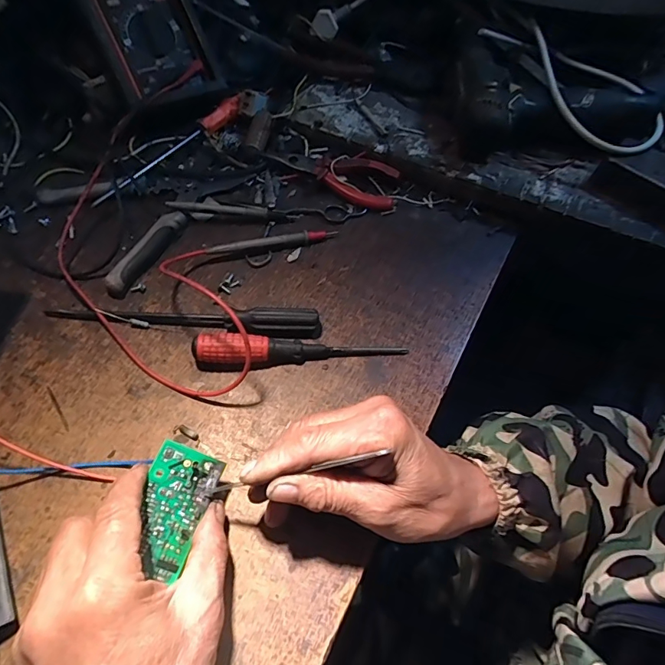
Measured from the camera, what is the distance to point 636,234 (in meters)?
0.419

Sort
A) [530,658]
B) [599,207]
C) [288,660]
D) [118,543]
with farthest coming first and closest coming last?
[599,207]
[530,658]
[288,660]
[118,543]

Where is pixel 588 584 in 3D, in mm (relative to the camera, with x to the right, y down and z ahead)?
(153, 151, 266)

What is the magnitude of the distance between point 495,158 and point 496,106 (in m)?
0.051

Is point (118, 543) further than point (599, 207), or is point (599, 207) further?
point (599, 207)

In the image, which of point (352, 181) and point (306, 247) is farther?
point (352, 181)

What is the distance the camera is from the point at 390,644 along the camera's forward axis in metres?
0.478

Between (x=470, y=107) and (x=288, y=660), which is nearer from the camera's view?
(x=288, y=660)

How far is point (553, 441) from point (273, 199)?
0.337 meters

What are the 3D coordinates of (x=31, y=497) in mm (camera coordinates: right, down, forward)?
(-201, 110, 297)

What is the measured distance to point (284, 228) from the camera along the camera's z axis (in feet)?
1.465

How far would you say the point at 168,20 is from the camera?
0.486 m

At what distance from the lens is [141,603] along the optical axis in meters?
0.212

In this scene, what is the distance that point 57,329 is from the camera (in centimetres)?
36.5

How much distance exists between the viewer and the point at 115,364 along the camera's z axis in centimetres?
35.2

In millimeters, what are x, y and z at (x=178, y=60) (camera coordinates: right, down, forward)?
(-167, -295, 484)

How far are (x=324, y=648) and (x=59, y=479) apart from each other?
0.204 m

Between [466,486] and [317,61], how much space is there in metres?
0.522

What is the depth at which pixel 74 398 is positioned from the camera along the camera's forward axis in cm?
33.5

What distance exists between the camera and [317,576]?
0.928 ft

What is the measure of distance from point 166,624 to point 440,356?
0.263 m

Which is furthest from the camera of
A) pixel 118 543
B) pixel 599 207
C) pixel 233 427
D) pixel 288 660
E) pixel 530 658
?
pixel 599 207

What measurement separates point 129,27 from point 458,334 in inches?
18.16
